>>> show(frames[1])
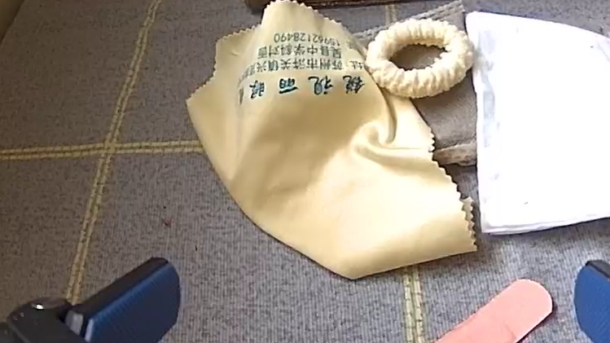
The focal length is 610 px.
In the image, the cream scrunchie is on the right.
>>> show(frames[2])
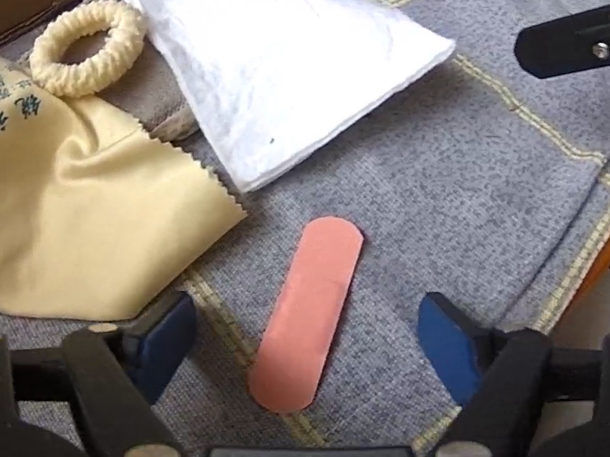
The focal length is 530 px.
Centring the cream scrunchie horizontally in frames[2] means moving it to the right.
